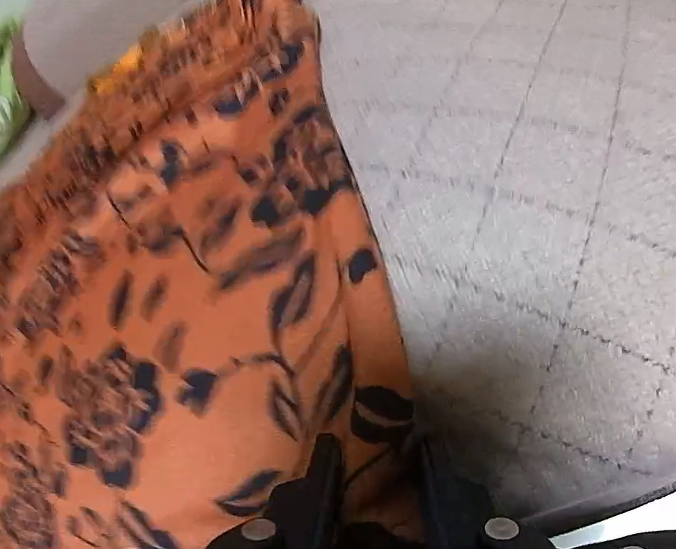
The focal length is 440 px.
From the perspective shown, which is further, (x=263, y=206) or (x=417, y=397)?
(x=263, y=206)

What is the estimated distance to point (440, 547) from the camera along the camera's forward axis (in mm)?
64

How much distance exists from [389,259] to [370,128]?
71 millimetres

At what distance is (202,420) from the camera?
138 mm

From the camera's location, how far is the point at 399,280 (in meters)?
0.14

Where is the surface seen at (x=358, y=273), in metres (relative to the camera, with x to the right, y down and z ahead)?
(0.006, 0.000, 0.143)

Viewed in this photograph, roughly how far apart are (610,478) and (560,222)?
78 mm

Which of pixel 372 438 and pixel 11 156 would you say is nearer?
pixel 372 438

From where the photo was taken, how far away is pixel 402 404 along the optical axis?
120 millimetres

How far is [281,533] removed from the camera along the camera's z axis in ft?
0.22

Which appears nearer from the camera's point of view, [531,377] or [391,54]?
[531,377]

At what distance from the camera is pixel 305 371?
0.13 m

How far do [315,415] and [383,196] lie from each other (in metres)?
0.08

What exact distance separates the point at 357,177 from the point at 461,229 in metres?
0.05

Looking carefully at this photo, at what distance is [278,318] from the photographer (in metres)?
0.14

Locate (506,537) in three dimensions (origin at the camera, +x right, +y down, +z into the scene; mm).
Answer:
(29, 45, 62)

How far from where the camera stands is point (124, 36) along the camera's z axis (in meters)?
0.57
